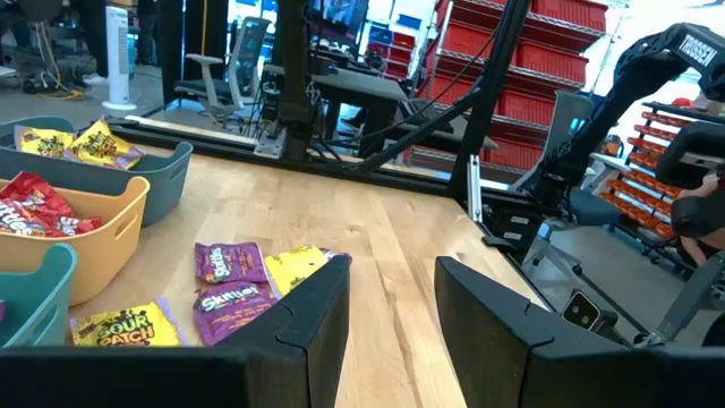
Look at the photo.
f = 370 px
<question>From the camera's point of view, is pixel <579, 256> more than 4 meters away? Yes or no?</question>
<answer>No.</answer>
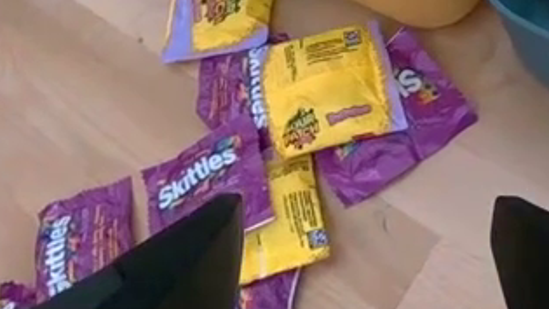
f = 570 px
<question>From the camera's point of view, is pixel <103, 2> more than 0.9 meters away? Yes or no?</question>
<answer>No.</answer>
